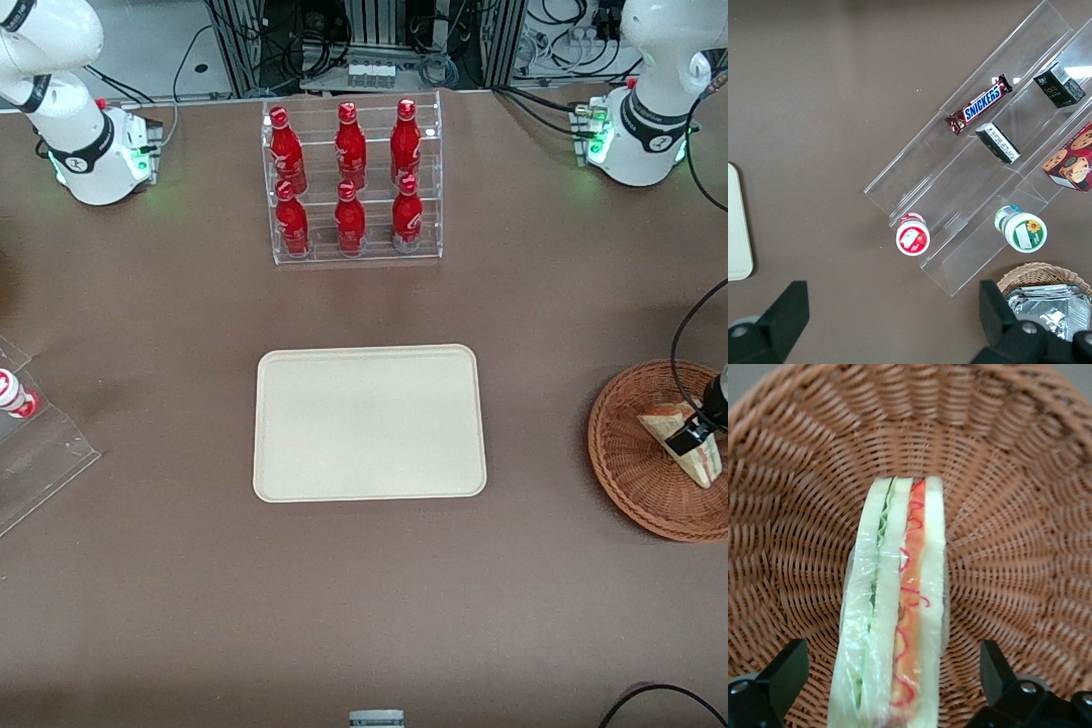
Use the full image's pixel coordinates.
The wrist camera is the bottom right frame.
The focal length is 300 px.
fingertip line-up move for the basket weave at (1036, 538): Right by 0.10m, up by 0.05m.
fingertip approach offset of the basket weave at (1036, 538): 0.07m.
